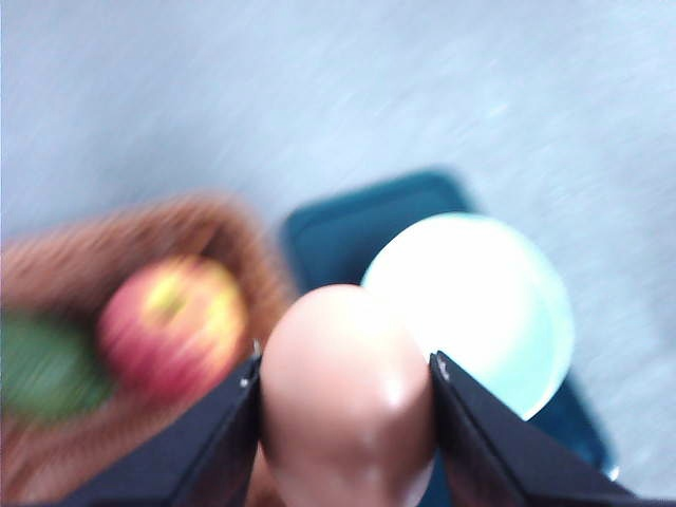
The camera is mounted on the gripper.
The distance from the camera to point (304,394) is 103 mm.
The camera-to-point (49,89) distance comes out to 382 mm.
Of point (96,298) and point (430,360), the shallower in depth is point (430,360).
